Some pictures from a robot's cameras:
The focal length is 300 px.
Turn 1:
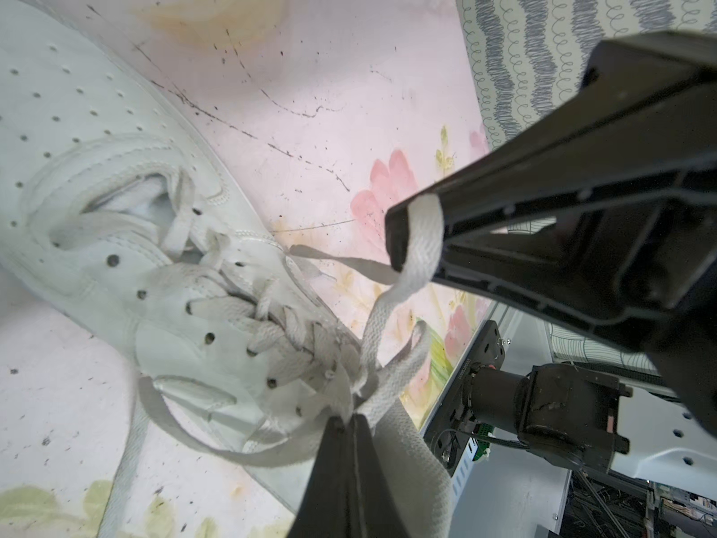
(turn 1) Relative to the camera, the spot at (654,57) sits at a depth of 9 cm.
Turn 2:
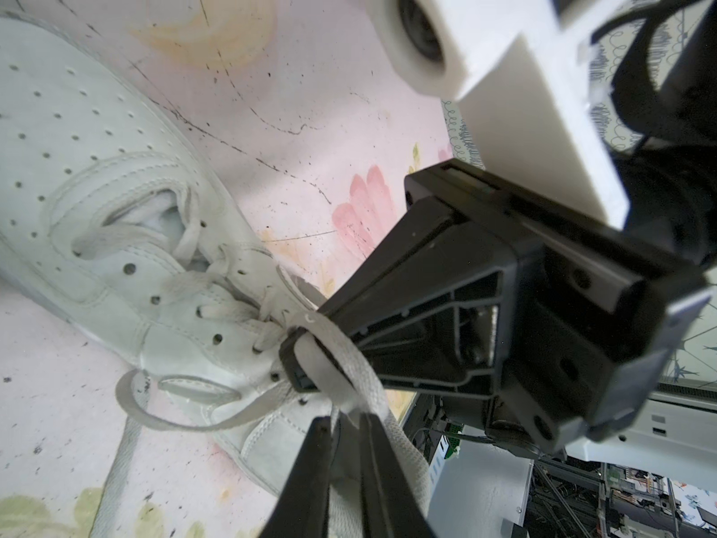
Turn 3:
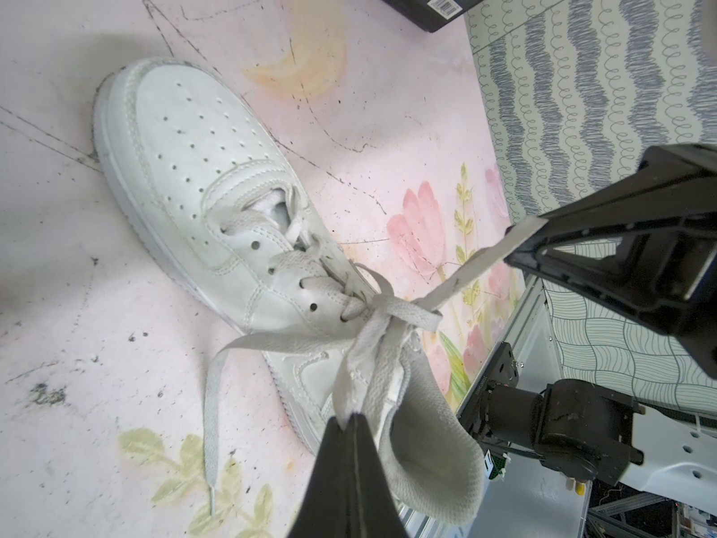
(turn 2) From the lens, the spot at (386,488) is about 7 cm away.
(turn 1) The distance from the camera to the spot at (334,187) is 25 cm.
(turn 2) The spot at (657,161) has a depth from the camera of 12 cm.
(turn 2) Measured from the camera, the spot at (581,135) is 7 cm away.
